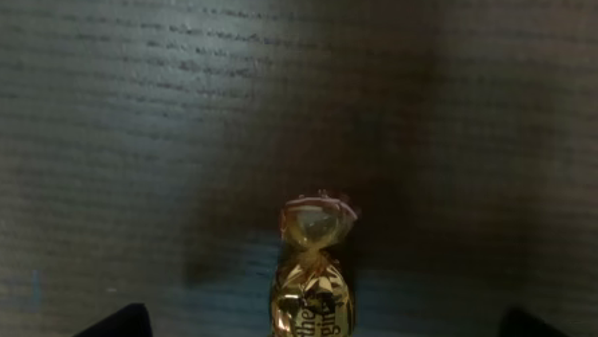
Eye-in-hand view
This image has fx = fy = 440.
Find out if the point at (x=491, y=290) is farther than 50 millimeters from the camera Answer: yep
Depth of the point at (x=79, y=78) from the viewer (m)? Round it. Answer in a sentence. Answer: Looking through the camera, the point at (x=79, y=78) is about 0.11 meters away.
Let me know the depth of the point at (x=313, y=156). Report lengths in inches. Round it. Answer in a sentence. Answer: Seen from the camera, the point at (x=313, y=156) lies at a depth of 4 inches.
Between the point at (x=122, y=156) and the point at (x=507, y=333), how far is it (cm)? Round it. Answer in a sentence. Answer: The vector from the point at (x=507, y=333) to the point at (x=122, y=156) has a length of 10 centimeters.
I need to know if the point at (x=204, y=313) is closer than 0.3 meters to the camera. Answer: yep
